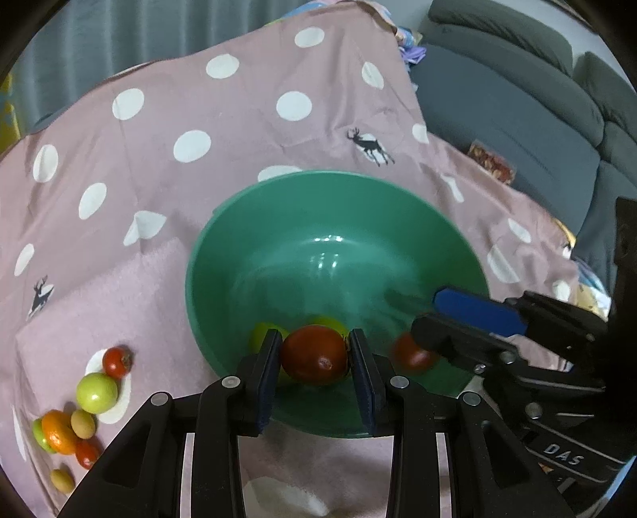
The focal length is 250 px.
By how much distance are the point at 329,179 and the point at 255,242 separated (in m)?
0.09

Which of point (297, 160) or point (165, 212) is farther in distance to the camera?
point (297, 160)

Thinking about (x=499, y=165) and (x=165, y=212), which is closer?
(x=165, y=212)

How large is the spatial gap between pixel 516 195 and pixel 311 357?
56.5 cm

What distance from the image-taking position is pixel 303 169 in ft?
1.14

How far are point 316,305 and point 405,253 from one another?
101 mm

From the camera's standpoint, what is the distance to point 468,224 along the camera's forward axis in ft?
1.11

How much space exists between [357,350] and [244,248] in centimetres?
13.8

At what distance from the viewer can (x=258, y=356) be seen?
9.5 centimetres

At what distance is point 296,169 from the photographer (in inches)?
13.62

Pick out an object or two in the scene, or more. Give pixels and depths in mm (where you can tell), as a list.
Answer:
- pink dotted cloth [198,199]: 290 mm
- grey sofa [517,119]
- dark red fruit [314,356]: 102 mm
- green bowl [398,207]: 212 mm

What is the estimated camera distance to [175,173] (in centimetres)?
32.0

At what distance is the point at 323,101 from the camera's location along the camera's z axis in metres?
0.39

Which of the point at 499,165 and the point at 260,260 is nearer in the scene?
the point at 260,260

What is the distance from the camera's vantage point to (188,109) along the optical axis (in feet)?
1.09

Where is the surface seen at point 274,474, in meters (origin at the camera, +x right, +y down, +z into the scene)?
(-0.025, 0.123, 0.110)

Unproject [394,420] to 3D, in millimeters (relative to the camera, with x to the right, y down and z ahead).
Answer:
(25, 47, 64)

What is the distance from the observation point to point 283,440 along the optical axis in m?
0.13
